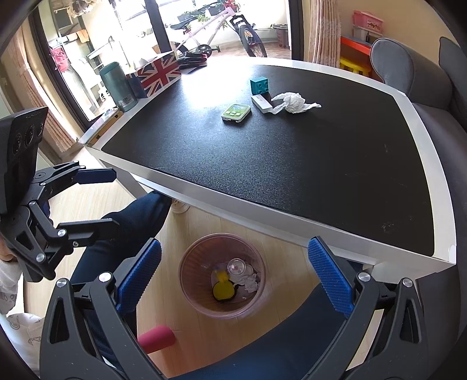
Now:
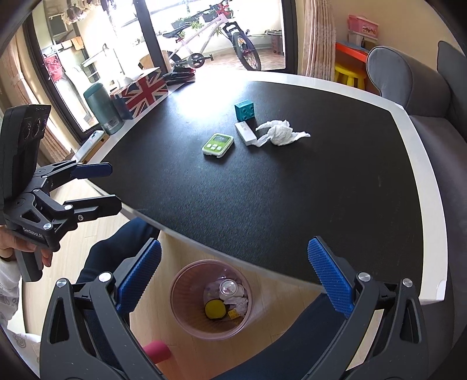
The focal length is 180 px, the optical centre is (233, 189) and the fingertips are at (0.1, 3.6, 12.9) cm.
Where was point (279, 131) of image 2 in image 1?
[294, 100]
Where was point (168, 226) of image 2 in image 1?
[190, 179]
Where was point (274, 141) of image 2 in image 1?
[289, 109]
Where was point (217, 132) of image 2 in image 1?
[235, 103]
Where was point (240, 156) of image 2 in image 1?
[258, 121]
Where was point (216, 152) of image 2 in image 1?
[235, 117]
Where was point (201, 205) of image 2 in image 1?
[222, 160]
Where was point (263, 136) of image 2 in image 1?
[278, 106]
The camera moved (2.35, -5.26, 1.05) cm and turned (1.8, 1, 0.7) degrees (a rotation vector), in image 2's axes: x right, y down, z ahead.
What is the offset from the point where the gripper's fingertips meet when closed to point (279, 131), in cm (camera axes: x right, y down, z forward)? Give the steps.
Same point in image 1: (294, 100)
Lens distortion: too large to triangulate
Estimated depth ≈ 25.6 cm
Right of the camera ≈ 7.0 cm
Down from the camera ≈ -8.8 cm
From the fingertips = (right, down, depth) - fingertips = (7.0, -8.8, 25.6) - (0.1, 3.6, 12.9) = (6.9, -12.4, 12.7) cm
If I closed now, would that point be between the fingertips? no
